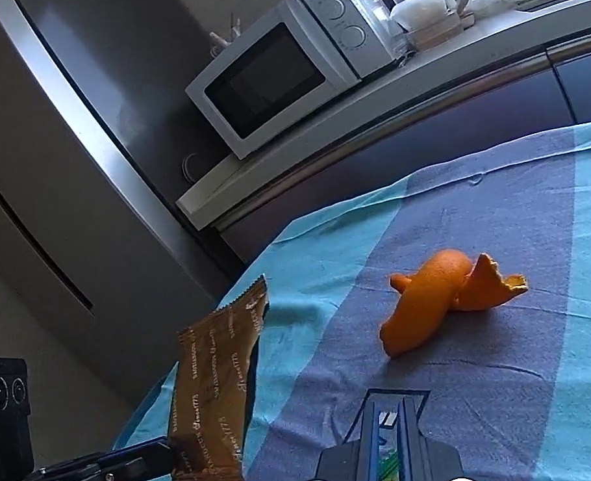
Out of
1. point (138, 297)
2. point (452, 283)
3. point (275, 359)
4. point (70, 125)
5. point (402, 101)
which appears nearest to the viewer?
point (452, 283)

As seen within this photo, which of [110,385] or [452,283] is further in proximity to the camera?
[110,385]

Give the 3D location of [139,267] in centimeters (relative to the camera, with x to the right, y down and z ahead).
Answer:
(-37.2, 4.9, 89.5)

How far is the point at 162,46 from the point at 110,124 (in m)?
0.360

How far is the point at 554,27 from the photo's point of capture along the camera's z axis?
416 millimetres

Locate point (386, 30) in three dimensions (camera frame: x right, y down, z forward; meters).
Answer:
(0.169, -0.466, 0.771)

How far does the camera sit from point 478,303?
0.185m

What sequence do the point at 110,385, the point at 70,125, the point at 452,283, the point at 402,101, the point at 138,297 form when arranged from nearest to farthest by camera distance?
the point at 452,283, the point at 402,101, the point at 70,125, the point at 138,297, the point at 110,385

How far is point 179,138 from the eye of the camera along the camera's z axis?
961mm

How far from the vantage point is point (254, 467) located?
0.214 m

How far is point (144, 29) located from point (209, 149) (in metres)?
0.444

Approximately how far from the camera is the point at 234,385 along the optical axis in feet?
0.632

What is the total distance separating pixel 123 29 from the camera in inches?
36.43

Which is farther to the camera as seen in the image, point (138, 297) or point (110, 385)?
point (110, 385)

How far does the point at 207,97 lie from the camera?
0.932m

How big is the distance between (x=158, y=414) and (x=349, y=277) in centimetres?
24.4

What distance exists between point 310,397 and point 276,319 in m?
0.122

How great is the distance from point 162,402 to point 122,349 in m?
0.915

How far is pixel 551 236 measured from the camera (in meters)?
0.201

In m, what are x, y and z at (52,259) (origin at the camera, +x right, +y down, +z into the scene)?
(-0.730, 0.018, 1.034)

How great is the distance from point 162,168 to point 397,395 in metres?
0.832

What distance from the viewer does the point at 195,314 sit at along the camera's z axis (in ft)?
3.031

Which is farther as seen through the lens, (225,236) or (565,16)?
(225,236)
